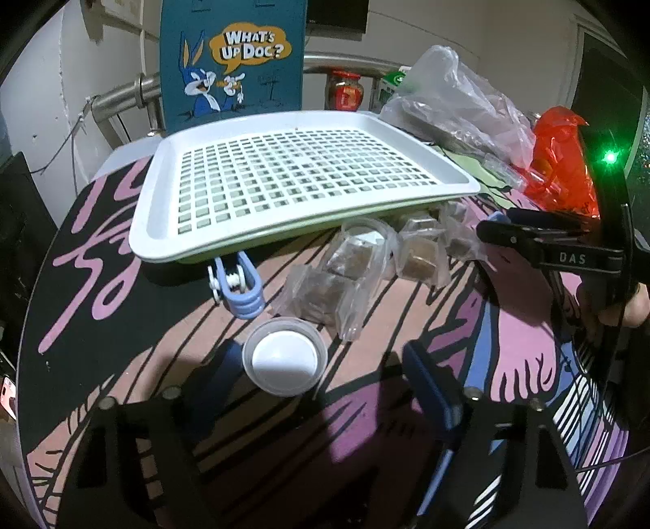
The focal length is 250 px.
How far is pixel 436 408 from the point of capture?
0.067 meters

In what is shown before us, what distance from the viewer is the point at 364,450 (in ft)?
0.312

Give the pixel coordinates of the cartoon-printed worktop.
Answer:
(98, 261)

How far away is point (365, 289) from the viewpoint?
134mm

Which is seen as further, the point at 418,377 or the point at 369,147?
the point at 369,147

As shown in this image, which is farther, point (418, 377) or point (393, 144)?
point (393, 144)

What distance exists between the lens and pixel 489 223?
0.166m

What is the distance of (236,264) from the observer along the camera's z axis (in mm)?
152

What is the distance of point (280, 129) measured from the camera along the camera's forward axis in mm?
310

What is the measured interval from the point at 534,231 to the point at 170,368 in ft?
0.811

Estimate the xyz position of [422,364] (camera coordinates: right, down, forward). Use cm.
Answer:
(3.9, 3.5, 8.8)

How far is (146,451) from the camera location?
3.08 inches

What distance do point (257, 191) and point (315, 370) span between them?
0.154 m

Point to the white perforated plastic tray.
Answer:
[171, 228]

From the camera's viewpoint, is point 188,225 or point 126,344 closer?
point 126,344

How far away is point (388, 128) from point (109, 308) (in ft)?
1.254

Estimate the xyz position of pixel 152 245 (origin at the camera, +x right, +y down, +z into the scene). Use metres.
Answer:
(-0.099, -0.017, 0.120)

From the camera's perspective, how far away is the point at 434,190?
0.181 meters

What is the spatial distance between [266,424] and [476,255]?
19.2 centimetres
